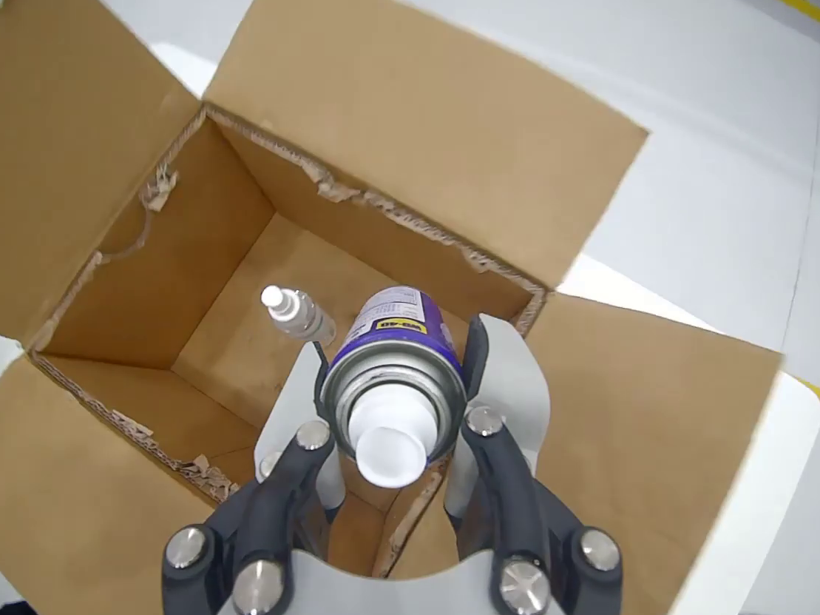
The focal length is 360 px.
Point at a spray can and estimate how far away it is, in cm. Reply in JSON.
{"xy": [394, 392], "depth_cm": 8.5}
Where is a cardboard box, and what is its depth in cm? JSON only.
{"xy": [361, 145], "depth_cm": 25.1}
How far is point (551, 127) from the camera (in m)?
0.23
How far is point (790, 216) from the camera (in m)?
1.06
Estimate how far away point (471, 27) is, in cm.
123.3
